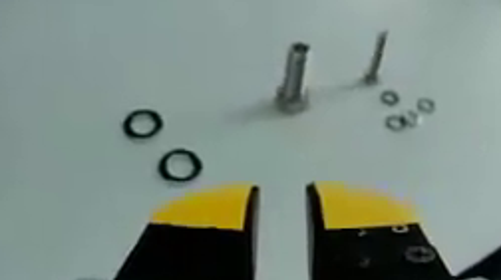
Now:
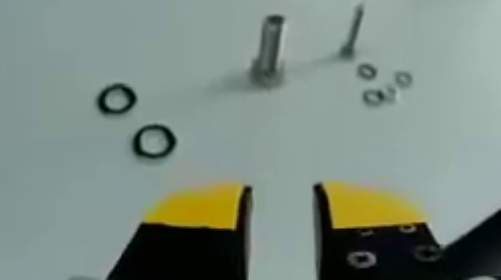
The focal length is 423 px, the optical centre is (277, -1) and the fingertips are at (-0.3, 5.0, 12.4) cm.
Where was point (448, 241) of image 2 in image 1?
[469, 263]
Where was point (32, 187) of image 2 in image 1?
[56, 207]
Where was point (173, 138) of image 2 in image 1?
[198, 163]
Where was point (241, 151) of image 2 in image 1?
[266, 176]
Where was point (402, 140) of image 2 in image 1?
[426, 164]
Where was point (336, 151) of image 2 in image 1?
[360, 176]
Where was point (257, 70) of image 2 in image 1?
[282, 97]
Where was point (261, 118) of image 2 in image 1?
[286, 143]
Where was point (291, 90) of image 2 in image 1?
[315, 116]
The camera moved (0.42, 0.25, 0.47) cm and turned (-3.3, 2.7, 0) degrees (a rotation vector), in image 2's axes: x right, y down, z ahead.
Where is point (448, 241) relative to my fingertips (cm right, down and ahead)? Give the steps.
In image 1: (469, 263)
Lens distortion: too large to triangulate
Estimated depth ≈ 26.2 cm
Right of the camera ≈ 12.9 cm
Down from the camera ≈ 18.2 cm
From the fingertips = (right, down, depth) − fingertips = (12.9, 18.2, 26.2) − (-0.3, 5.0, 12.4) = (13.2, 13.2, 13.8) cm
Between the fingers? no
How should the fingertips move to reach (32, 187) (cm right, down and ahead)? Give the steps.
In image 1: (56, 207)
Lens distortion: too large to triangulate
Estimated depth ≈ 25.8 cm
Right of the camera ≈ -18.5 cm
Down from the camera ≈ 14.2 cm
From the fingertips = (right, down, depth) − fingertips = (-18.5, 14.2, 25.8) − (-0.3, 5.0, 12.4) = (-18.2, 9.2, 13.4) cm
Between the fingers? no
